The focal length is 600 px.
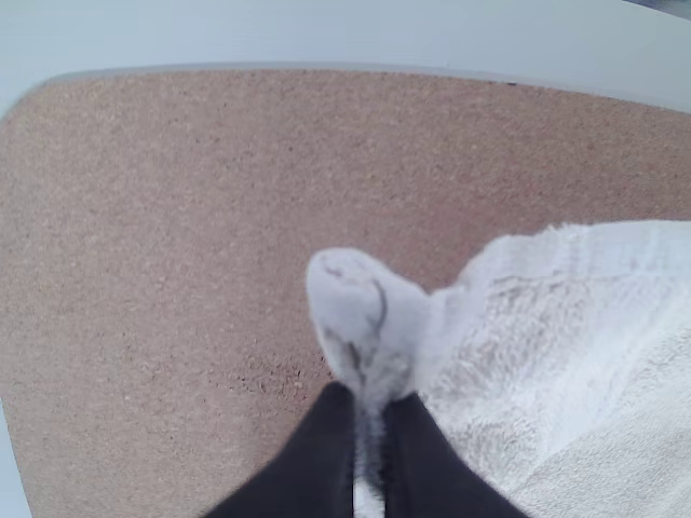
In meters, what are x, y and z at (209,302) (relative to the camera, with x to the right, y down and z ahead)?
(-0.061, 0.012, 0.216)

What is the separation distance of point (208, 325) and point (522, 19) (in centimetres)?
17.5

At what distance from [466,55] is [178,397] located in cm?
17.6

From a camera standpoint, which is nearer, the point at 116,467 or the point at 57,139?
the point at 57,139

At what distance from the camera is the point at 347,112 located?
21.4 centimetres

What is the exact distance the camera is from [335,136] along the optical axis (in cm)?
21.5

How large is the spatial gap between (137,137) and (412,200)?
0.11 m

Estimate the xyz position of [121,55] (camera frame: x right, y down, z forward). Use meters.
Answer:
(-0.097, -0.083, 0.197)

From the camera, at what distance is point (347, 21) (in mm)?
209

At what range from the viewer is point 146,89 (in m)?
0.20

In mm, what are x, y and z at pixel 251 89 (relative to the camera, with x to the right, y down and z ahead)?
(-45, -67, 207)

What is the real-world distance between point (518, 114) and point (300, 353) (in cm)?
12.7

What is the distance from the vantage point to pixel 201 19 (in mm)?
200

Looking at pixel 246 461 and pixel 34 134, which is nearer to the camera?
pixel 34 134

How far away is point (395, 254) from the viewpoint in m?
0.23

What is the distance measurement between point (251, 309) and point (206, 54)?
0.322 feet

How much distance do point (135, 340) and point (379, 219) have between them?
0.345 feet

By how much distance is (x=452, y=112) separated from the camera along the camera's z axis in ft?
0.72

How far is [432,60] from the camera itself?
0.22 metres

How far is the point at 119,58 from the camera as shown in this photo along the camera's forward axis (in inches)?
7.75
